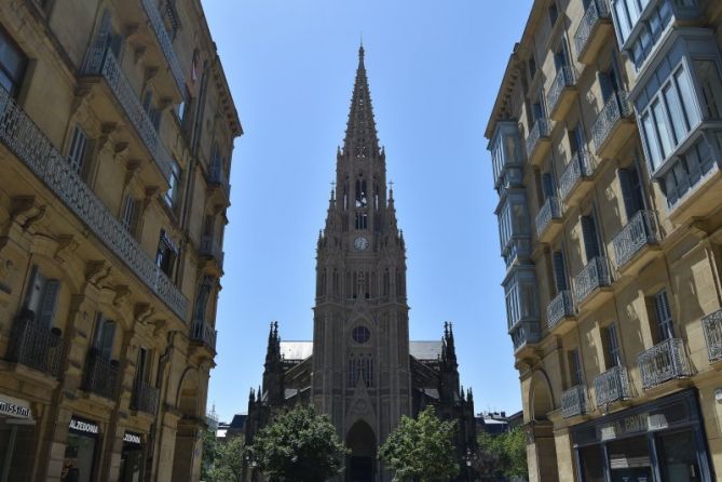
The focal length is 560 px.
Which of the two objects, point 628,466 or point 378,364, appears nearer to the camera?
point 628,466

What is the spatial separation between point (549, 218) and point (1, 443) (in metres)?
16.2

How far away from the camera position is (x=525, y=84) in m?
23.2

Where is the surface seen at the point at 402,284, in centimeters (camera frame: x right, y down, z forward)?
(527, 561, 7206)

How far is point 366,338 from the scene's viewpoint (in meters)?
69.3

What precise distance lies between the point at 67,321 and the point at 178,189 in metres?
8.26

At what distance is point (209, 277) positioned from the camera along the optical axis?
2230 cm

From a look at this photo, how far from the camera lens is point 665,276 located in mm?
12531

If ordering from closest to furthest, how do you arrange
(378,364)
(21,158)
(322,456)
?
(21,158)
(322,456)
(378,364)

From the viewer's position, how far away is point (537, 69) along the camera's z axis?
70.1 ft

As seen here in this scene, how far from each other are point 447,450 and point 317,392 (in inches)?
852

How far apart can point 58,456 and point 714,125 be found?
1381 cm

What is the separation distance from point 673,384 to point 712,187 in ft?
13.9

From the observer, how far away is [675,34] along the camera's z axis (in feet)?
35.7

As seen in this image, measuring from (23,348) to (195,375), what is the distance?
37.4 feet

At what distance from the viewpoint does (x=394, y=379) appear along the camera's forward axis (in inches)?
2579

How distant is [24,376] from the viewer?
32.4 ft

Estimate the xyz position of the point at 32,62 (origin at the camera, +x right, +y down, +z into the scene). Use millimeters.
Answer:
(-6114, -3329, 10461)

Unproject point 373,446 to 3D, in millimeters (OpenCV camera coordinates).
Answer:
(1498, 23785, 64938)

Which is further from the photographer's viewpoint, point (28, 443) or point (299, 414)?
point (299, 414)

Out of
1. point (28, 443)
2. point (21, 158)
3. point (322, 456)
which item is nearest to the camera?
point (21, 158)

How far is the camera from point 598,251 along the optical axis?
1639 cm

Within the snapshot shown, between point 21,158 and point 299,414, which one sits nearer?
point 21,158
